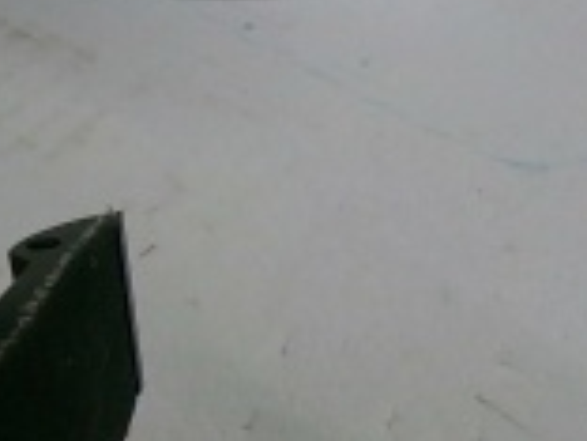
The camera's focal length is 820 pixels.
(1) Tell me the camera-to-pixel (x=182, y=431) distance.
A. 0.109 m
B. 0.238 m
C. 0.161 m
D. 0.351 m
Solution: C
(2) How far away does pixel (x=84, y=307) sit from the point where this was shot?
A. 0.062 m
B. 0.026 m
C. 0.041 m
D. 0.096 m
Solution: D
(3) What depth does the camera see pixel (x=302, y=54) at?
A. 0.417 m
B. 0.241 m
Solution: B
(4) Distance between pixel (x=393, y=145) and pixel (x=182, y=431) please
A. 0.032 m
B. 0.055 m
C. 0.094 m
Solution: C
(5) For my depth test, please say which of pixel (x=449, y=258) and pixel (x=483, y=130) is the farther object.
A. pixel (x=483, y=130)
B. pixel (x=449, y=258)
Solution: A
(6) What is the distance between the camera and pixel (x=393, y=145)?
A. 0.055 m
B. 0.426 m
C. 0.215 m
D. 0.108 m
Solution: C
